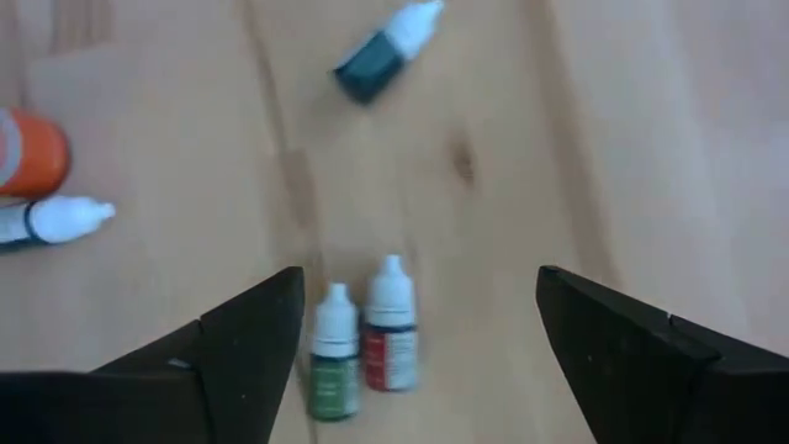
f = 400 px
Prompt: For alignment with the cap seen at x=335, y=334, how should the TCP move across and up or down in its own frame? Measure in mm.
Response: 32 left, then 37 down

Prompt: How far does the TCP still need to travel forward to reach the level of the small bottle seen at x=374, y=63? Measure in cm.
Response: 6.2

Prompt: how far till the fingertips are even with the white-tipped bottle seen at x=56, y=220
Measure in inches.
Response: 1.9

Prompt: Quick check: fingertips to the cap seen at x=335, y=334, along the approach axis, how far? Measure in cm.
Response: 3.0

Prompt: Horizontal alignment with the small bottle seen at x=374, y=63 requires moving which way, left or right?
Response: left

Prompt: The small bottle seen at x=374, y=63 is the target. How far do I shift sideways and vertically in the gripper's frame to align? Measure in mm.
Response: 17 left, then 58 up

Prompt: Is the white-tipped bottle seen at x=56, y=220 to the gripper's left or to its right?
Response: left

